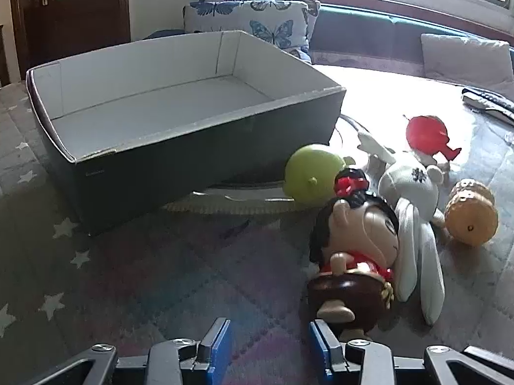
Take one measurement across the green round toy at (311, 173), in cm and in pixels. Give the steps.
Real span ≈ 4.7 cm
Endpoints: (299, 203), (324, 145)
Span in the image = sqrt((324 - 299)^2 + (203 - 145)^2) = 63 px
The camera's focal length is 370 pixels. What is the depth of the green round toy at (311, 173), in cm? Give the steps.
Depth = focal length * real span / span in the image = 370 * 4.7 / 63 = 27.6 cm
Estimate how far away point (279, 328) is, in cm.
20.2
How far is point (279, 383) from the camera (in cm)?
17.6
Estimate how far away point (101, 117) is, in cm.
34.1
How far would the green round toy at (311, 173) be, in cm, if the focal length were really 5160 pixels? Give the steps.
Depth = focal length * real span / span in the image = 5160 * 4.7 / 63 = 385.0 cm
